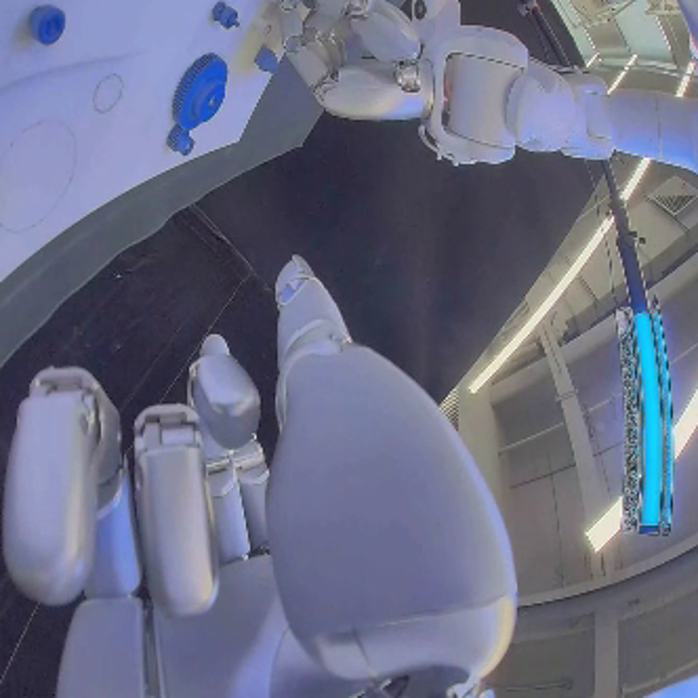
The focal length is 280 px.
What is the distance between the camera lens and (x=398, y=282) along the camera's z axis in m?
1.192

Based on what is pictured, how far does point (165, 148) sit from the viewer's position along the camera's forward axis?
214 millimetres

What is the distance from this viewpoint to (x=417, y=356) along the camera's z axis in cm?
135.1

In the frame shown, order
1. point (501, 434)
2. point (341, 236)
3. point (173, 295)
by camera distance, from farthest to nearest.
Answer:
1. point (501, 434)
2. point (341, 236)
3. point (173, 295)

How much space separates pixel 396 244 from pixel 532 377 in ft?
7.662

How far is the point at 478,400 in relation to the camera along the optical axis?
2.610 m

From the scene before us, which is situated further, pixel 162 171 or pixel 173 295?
pixel 173 295

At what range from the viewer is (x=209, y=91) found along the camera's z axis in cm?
18.8

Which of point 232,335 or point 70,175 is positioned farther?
point 232,335

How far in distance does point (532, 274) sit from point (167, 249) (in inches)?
59.78

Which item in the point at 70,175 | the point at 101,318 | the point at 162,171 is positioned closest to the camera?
the point at 70,175

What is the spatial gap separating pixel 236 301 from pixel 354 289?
49.0 centimetres

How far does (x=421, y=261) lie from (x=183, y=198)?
97.9cm

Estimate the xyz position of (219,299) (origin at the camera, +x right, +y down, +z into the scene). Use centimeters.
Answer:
(-48.6, -15.9, 100.4)

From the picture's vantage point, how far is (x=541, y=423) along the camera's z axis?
2.506 m

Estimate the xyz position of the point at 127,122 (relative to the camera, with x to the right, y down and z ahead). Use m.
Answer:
(-0.155, -0.142, 0.145)

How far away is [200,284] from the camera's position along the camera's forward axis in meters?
0.956

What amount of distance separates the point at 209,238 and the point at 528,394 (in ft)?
9.853

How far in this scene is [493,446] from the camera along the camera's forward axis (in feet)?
8.481

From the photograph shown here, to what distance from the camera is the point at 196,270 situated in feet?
3.150

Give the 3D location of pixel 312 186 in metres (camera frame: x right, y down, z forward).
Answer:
(-0.126, -0.499, 1.020)

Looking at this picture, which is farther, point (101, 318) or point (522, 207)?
point (522, 207)

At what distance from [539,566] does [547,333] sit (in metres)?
1.777
